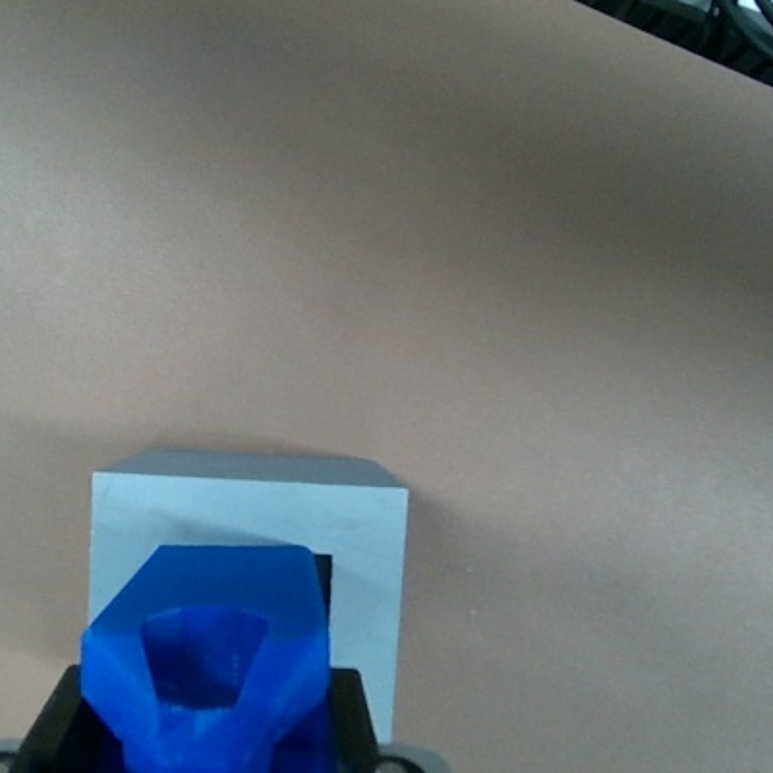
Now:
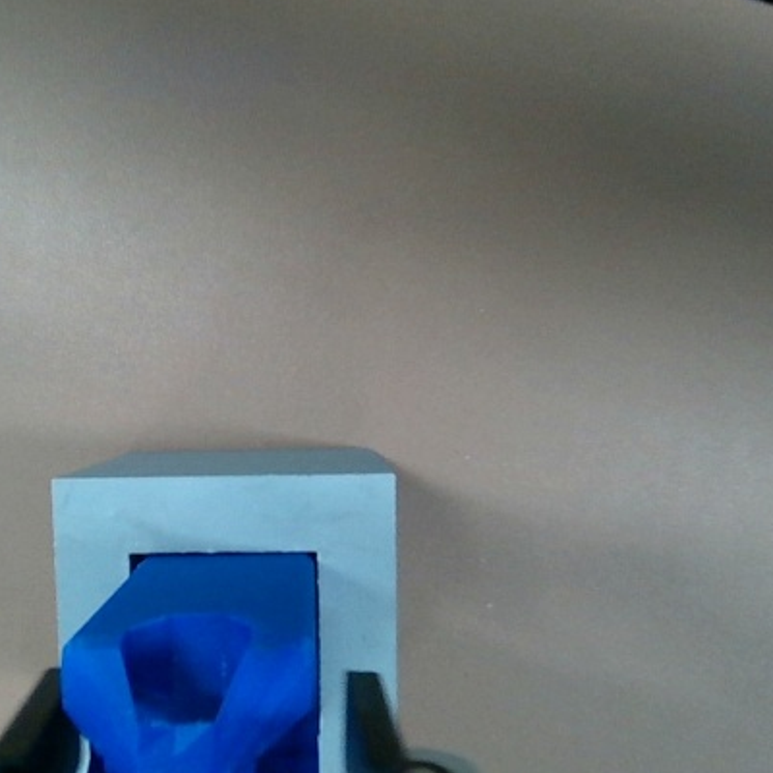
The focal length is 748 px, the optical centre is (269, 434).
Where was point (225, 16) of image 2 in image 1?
[264, 47]
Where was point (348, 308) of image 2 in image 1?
[361, 329]
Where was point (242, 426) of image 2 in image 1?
[255, 432]
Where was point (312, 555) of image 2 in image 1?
[327, 557]
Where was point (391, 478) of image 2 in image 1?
[404, 492]
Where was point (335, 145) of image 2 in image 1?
[359, 177]
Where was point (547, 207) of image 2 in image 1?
[549, 249]
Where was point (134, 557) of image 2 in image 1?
[160, 548]
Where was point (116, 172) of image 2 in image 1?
[152, 186]
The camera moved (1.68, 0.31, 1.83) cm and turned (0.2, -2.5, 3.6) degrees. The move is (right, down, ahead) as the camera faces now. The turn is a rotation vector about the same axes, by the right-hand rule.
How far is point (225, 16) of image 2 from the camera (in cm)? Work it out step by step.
Same point in image 1: (264, 47)
Lens distortion: small
Corrected for the turn = (264, 47) rotated by (-0.2, 2.5, -3.6) degrees = (272, 50)
Disparity in x = 272 - 225 = 47 px
Pixels from centre = 272 - 269 = 3 px
Depth = (focal length × move right - pixels from centre × move ahead) / disparity = (748 × 1.68 - 3 × 1.83) / 47 = (1256.64 - 5.49) / 47 = 1251.15 / 47 = 26.6 cm
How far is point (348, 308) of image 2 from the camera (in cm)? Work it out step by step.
Same point in image 1: (361, 329)
Lens distortion: small
Corrected for the turn = (361, 329) rotated by (-0.2, 2.5, -3.6) degrees = (388, 324)
Disparity in x = 388 - 348 = 40 px
Pixels from centre = 388 - 269 = 119 px
Depth = (focal length × move right - pixels from centre × move ahead) / disparity = (748 × 1.68 - 119 × 1.83) / 40 = (1256.64 - 217.77) / 40 = 1038.87 / 40 = 26.0 cm
